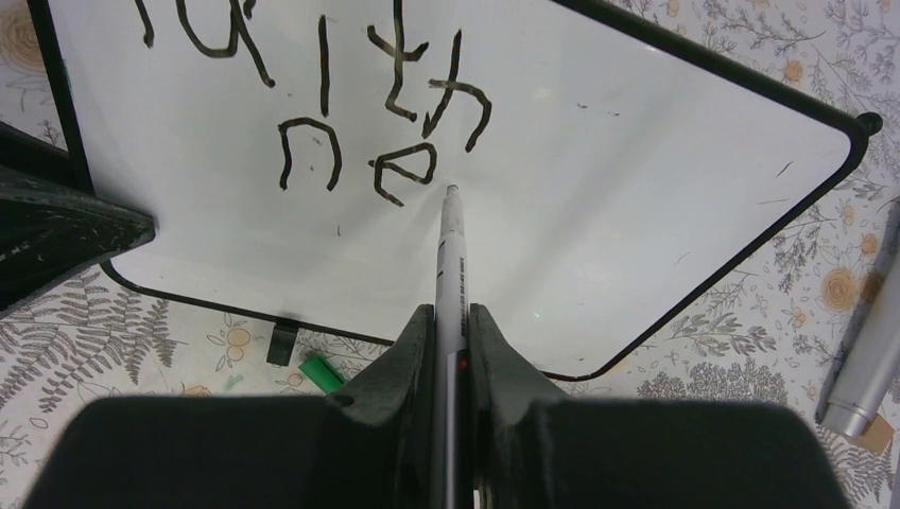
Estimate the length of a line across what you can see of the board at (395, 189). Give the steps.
Actual span ≈ 31.5 cm
Edge pixels: (96, 189), (826, 189)
Apparent span = 826 - 96 = 730 px
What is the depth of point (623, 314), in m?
0.259
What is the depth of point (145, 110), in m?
0.171
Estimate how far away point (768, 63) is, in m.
0.385
